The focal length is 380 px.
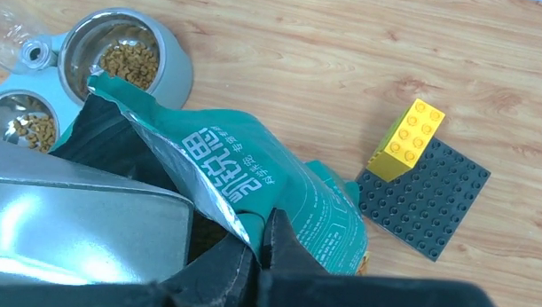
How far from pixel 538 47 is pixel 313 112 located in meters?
0.30

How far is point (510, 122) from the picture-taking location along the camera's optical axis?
1.542 feet

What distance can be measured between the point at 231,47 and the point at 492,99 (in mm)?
341

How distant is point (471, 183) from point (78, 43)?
51.0 centimetres

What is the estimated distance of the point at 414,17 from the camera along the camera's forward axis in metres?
0.51

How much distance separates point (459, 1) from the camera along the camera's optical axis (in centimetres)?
50.4

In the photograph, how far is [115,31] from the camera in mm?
493

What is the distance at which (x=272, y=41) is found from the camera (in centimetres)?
51.3

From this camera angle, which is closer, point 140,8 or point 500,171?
point 500,171

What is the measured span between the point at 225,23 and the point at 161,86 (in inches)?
5.25

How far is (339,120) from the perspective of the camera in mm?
486

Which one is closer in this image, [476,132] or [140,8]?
[476,132]

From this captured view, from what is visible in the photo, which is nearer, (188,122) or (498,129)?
(188,122)

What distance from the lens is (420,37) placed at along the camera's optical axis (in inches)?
19.65

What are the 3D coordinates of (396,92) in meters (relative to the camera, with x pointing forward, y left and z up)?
(0.487, -0.161, 0.077)

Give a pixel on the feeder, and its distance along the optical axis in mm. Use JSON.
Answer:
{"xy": [180, 82], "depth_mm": 482}

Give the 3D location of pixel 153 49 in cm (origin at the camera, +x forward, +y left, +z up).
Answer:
(49.4, 15.0, 13.3)

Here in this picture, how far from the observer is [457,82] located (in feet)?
1.59
